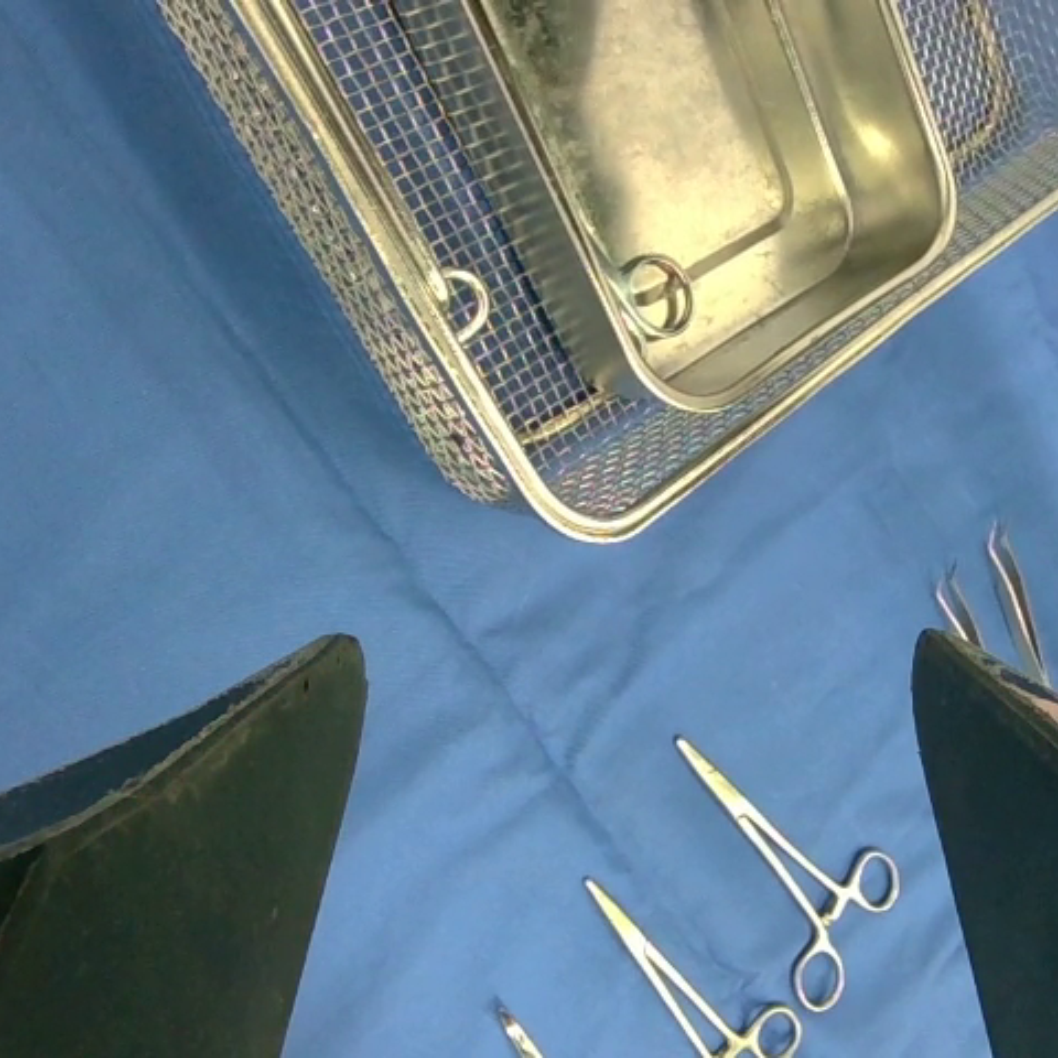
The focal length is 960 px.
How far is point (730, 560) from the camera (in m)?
0.352
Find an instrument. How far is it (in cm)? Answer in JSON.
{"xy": [763, 836], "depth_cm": 36.7}
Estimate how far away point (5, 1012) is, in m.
0.065
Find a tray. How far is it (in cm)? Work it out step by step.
Position in the image: (710, 164)
Edge pixels: (508, 229), (908, 48)
Size in pixels = sqrt((908 - 508)^2 + (229 - 48)^2) = 439 px
True size: about 14.1 cm
Distance from the camera = focal length * true size / size in pixels = 960 * 14.1 / 439 = 30.8 cm
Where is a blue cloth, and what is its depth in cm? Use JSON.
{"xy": [69, 483], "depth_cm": 23.5}
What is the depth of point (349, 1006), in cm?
27.9
